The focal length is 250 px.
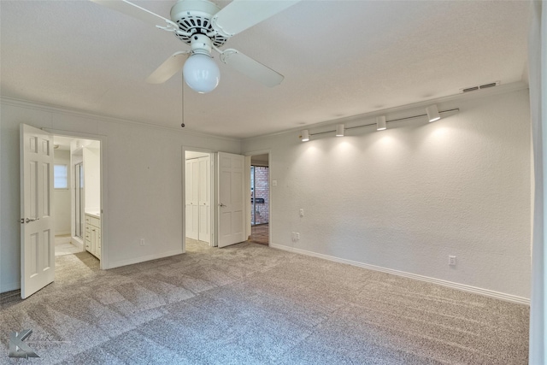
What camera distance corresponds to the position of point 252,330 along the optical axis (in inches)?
90.7

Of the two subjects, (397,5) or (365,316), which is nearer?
(397,5)

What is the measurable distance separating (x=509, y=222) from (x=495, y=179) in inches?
20.0

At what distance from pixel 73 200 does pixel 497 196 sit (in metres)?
7.99

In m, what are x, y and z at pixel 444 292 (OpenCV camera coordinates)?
(2.10, 1.36, 3.10)

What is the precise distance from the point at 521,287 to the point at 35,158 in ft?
19.8

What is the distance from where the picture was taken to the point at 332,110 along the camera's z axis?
3.81 meters

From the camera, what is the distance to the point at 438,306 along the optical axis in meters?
2.76

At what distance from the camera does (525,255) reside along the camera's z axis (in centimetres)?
280

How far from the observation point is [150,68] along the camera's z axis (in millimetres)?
2373

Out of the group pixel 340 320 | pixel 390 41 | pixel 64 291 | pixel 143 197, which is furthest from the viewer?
pixel 143 197

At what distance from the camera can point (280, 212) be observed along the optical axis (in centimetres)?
523

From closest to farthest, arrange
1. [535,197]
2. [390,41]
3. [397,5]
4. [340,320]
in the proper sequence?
[535,197] → [397,5] → [390,41] → [340,320]

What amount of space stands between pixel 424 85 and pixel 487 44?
0.83 metres

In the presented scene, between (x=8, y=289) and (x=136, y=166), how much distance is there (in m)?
2.23

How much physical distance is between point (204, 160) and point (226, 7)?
4953 millimetres

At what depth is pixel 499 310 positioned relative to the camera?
2.66 meters

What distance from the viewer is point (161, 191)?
4.66 meters

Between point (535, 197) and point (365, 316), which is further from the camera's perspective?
point (365, 316)

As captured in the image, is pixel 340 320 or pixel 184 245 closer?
pixel 340 320

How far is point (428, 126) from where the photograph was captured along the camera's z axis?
3445mm

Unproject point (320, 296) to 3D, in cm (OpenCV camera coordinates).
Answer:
(57, 136, 300)

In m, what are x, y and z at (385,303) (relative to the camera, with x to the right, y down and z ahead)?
(1.27, 1.36, 2.84)
